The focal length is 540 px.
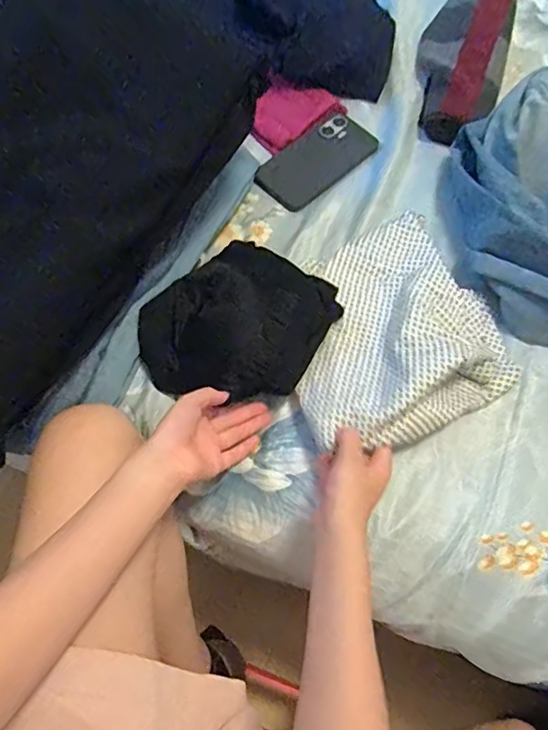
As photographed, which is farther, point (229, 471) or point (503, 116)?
point (503, 116)

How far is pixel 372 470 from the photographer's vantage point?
1.597ft

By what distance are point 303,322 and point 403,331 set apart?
103 millimetres

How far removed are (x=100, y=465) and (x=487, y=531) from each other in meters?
0.374

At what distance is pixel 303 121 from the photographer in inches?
29.71

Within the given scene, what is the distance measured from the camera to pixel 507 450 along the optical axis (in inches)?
21.75

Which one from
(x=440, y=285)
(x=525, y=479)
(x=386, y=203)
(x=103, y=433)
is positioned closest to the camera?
(x=103, y=433)

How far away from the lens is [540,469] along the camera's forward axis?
54.2 cm

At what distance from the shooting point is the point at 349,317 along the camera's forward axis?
1.920 feet

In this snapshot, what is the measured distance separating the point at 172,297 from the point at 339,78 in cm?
42.2

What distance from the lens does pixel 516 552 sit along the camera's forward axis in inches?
19.68

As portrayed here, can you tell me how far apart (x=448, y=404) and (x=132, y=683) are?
15.65 inches

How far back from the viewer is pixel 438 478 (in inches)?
21.08

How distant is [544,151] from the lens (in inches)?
24.97

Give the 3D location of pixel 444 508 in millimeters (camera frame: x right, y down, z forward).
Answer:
(168, 143, 520)

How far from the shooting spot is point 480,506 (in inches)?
20.46

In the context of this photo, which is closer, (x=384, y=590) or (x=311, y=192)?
(x=384, y=590)

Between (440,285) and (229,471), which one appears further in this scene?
(440,285)

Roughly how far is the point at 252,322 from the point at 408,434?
7.48 inches

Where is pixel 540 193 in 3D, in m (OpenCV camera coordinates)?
(0.297, -0.188, 0.633)

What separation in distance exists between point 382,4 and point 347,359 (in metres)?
0.577

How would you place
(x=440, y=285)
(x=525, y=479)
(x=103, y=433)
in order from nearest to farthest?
(x=103, y=433) < (x=525, y=479) < (x=440, y=285)

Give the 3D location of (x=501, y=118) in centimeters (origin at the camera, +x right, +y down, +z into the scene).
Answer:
(26.0, -27.9, 66.1)
